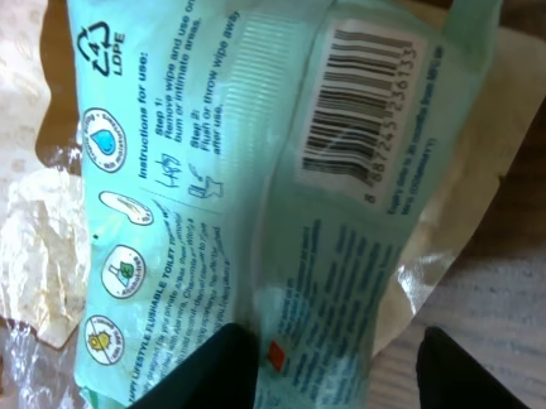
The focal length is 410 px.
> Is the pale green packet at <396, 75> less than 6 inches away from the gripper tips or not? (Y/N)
Y
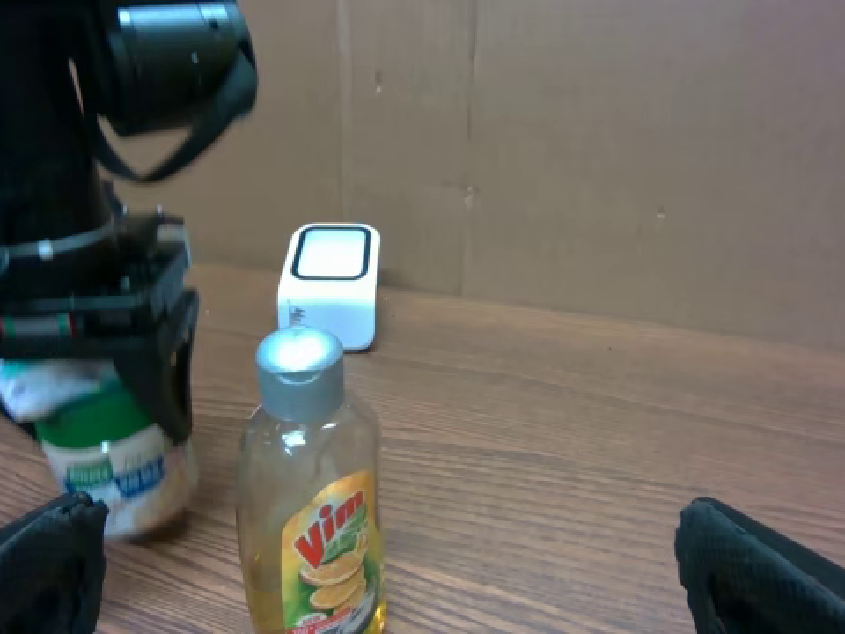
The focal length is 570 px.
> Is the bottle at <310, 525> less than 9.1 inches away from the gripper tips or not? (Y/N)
Y
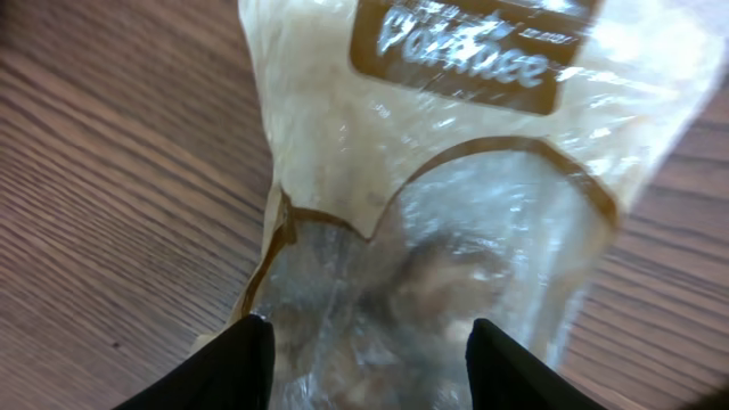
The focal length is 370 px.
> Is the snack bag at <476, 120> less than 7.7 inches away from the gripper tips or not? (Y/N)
Y
